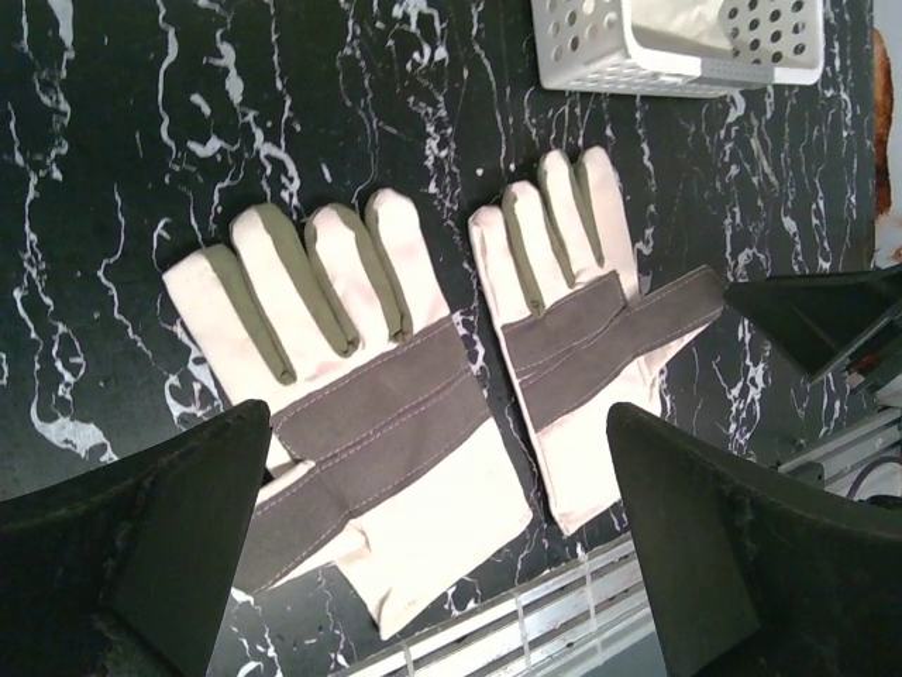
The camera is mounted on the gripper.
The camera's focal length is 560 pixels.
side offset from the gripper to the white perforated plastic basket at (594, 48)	right by 8.8 cm
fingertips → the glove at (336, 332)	16.6 cm
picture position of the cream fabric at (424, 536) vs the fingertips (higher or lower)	lower
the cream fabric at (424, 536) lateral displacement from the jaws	left by 0.9 cm
